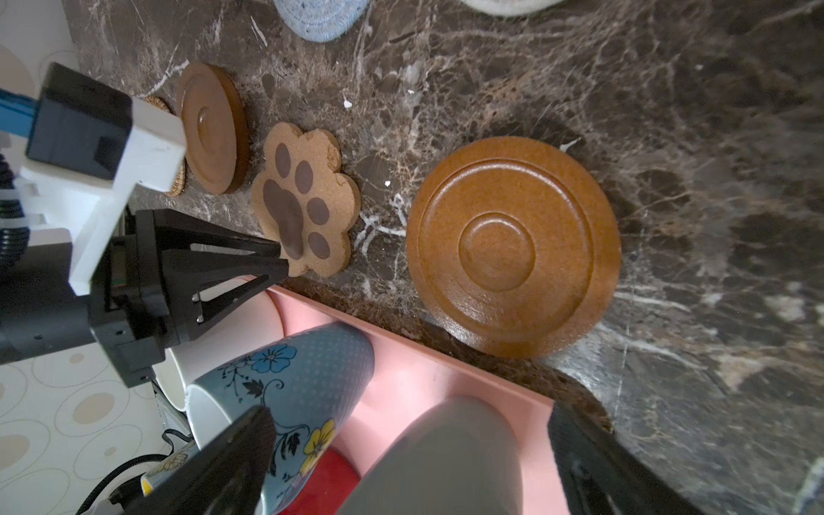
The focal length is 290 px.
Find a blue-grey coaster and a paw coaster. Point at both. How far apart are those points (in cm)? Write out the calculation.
Blue-grey coaster: at (319, 20), depth ≈ 18.1 cm
Paw coaster: at (304, 197), depth ≈ 22.7 cm
Difference in the image plane ≈ 9.9 cm
Depth difference = 22.7 - 18.1 = 4.6 cm
Total distance = √(difference in the image plane² + depth difference²) = √(9.9² + 4.6²) = 10.9 cm
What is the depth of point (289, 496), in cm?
15.8
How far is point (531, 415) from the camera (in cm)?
16.6
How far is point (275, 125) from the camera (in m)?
0.225
